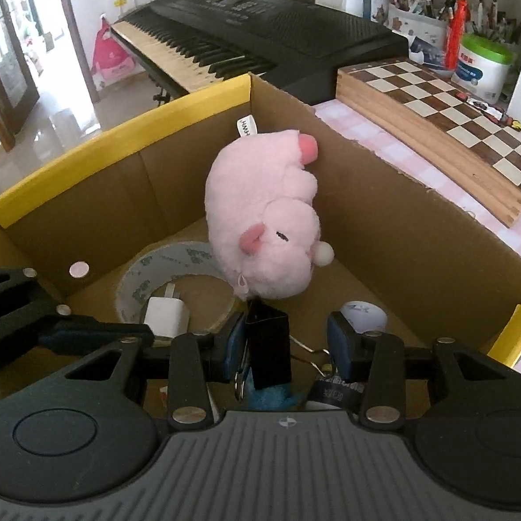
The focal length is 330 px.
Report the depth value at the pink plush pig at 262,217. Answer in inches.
approximately 6.7 in
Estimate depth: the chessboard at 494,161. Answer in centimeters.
approximately 27.7 cm
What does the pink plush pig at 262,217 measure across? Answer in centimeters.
approximately 6.0 cm
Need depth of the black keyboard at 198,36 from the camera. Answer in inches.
approximately 22.5 in
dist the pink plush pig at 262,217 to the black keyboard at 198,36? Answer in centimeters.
approximately 59.9 cm
